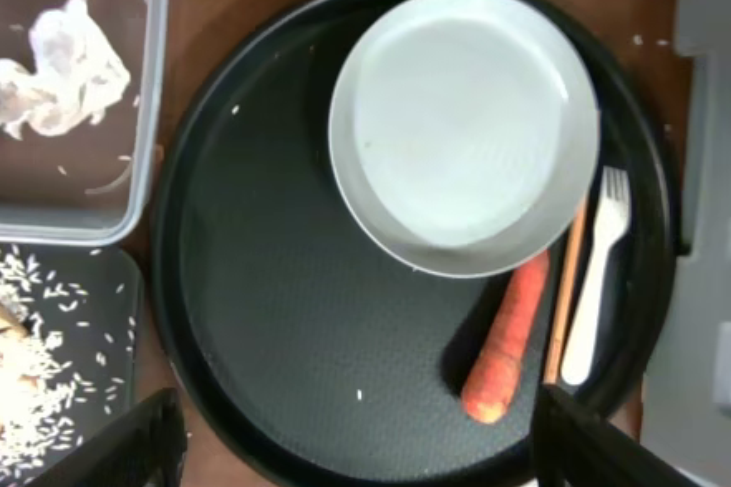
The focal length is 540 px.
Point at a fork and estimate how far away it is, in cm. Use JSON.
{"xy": [614, 204], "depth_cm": 38.6}
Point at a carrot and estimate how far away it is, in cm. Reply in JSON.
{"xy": [491, 381], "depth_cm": 35.7}
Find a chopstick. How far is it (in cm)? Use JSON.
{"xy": [554, 353], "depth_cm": 38.9}
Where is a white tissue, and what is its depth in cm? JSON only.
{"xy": [53, 98], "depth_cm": 29.5}
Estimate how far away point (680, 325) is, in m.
0.387
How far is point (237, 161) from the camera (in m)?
0.339
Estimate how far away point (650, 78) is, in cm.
39.9
